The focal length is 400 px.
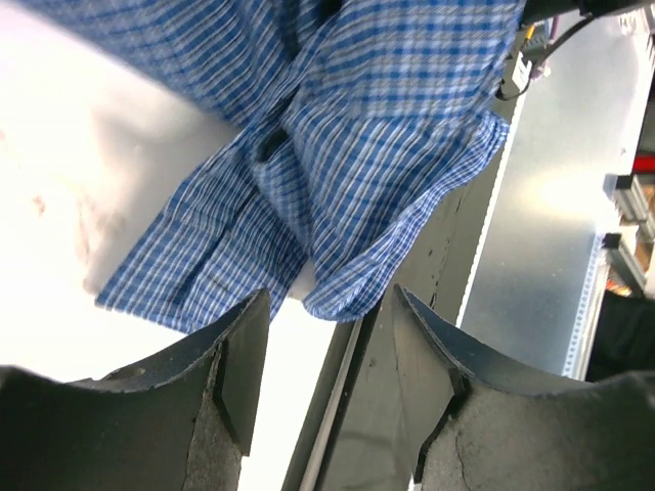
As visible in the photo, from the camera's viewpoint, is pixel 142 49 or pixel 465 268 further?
pixel 465 268

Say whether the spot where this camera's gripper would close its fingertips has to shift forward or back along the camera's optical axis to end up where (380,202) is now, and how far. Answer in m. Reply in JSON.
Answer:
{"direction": "forward", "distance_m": 0.022}

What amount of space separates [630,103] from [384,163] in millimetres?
809

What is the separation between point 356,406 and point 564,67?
509 mm

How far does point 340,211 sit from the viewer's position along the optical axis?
17.8 cm

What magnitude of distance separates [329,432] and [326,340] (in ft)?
0.246

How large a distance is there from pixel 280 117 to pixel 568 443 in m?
0.164

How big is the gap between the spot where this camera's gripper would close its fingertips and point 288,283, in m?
0.109

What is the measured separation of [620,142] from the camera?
706mm

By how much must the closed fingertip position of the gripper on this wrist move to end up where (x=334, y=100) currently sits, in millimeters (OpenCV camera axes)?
(2, -76, 8)

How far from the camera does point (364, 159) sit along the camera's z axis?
15.9 centimetres

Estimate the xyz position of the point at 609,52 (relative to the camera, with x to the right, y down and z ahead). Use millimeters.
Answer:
(443, -312, 636)

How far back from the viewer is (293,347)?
0.277 meters

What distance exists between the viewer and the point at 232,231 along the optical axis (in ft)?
0.718

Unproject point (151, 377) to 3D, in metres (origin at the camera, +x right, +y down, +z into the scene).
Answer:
(-0.031, 0.023, 0.069)

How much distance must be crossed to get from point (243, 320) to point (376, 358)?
0.803 feet

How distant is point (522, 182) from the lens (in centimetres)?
47.2

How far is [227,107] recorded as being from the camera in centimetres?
20.1

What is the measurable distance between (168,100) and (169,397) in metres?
0.187

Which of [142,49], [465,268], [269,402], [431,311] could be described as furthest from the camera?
[465,268]

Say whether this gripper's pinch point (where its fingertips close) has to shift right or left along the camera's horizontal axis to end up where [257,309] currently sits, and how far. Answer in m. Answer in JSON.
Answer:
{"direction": "left", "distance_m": 0.022}

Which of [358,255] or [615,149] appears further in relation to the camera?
[615,149]

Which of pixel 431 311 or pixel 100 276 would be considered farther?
pixel 100 276

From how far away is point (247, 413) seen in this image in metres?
0.111

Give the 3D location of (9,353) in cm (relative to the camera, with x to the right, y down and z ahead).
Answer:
(-14.2, 4.7, 17.4)

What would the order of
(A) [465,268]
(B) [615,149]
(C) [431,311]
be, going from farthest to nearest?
(B) [615,149], (A) [465,268], (C) [431,311]

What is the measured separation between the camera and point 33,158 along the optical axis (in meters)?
0.172
